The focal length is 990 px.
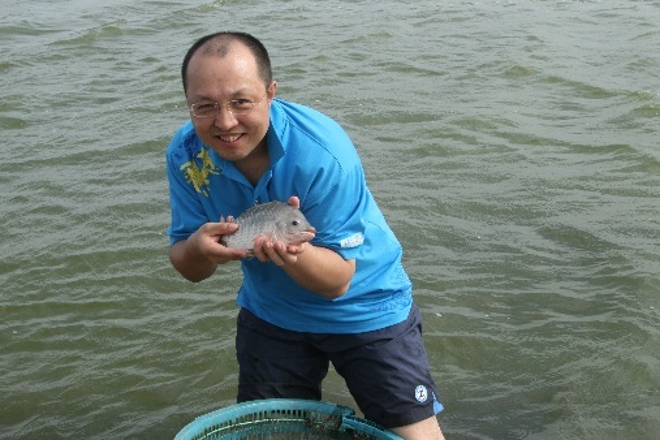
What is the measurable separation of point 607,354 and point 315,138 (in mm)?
2734

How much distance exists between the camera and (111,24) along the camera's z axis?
42.4 ft

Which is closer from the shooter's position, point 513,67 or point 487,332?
point 487,332

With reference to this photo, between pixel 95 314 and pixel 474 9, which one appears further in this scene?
pixel 474 9

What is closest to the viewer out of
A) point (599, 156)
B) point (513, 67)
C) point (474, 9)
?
point (599, 156)

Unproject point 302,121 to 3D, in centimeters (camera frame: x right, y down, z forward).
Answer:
(-10, -37, 371)

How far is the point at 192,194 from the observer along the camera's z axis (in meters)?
3.87

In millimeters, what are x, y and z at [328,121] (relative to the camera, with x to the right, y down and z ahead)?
(-5, -381, 3856)

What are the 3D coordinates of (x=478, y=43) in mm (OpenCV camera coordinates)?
(1776, -2111, 11903)

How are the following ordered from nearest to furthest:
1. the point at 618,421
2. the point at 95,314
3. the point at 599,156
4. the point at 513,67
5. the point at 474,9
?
the point at 618,421 → the point at 95,314 → the point at 599,156 → the point at 513,67 → the point at 474,9

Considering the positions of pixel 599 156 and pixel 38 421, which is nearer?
pixel 38 421

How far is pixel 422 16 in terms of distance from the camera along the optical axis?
13.3 meters

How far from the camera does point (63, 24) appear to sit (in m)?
13.0

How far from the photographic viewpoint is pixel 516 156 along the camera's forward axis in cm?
841

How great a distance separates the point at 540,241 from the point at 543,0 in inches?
314

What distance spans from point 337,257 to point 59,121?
21.1ft

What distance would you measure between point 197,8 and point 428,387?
10.6m

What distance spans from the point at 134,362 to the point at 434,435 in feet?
7.18

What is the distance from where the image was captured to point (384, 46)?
11.9 metres

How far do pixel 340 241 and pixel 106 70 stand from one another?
8051 millimetres

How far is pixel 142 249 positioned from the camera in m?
6.93

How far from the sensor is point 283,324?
13.5 ft

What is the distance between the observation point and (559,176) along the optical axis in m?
7.98
